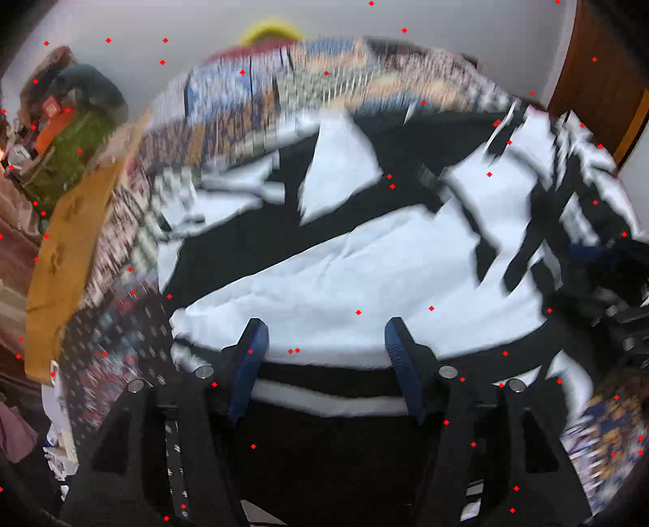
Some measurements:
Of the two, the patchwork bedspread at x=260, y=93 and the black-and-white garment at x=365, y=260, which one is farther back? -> the patchwork bedspread
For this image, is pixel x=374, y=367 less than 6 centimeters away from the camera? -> no
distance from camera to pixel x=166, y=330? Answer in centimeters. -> 15.3 centimeters
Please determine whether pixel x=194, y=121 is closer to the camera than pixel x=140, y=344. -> no
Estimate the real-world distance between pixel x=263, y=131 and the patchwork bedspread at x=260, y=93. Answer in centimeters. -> 11.9 centimeters
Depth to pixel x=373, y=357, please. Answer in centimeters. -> 11.9 centimeters
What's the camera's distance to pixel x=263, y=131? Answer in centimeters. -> 28.1 centimeters
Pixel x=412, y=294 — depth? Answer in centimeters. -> 12.6 centimeters
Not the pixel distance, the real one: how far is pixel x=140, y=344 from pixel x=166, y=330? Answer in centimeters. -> 3.4 centimeters
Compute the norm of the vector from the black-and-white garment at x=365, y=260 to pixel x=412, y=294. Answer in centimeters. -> 3.2 centimeters
